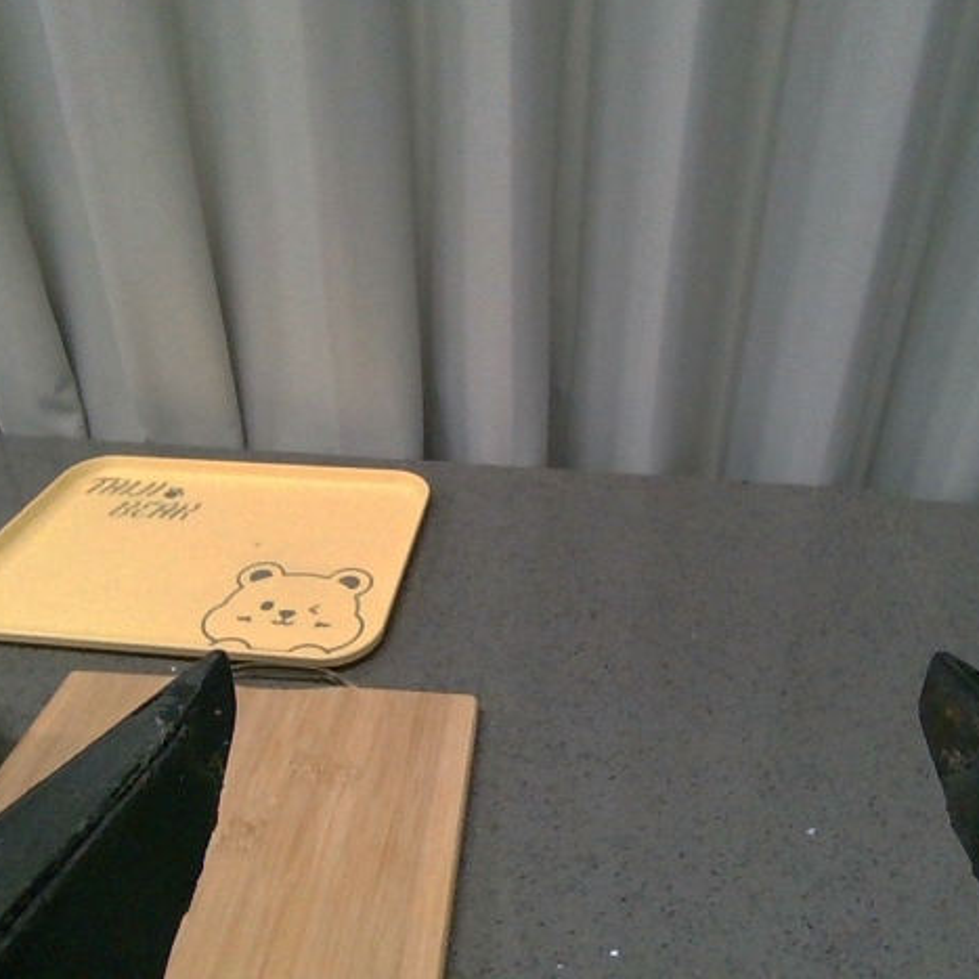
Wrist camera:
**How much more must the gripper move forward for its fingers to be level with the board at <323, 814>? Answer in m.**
0.19m

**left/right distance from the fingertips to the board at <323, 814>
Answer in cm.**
9cm to the left

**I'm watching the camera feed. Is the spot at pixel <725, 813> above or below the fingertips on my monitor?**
below

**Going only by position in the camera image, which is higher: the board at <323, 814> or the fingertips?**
the fingertips

